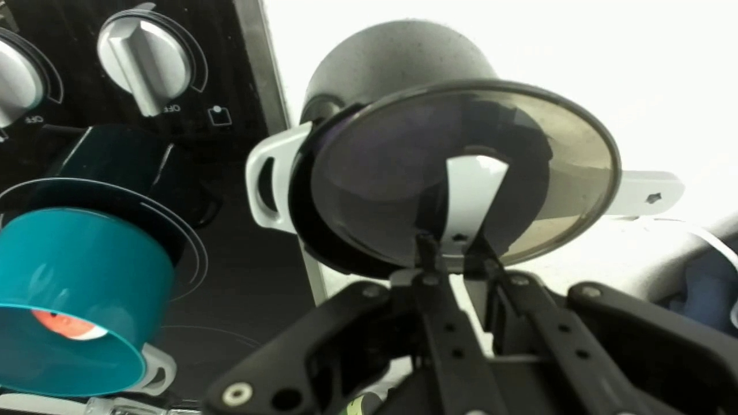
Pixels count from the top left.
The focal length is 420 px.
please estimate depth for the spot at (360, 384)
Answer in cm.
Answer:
I'd estimate 11.6 cm.
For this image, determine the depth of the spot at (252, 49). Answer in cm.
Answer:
21.2 cm from the camera.
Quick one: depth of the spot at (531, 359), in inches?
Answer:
Depth: 3.8 in.
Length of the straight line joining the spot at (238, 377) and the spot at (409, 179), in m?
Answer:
The distance is about 0.086 m.
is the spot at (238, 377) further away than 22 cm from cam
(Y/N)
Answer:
N
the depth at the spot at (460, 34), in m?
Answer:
It's about 0.209 m away.
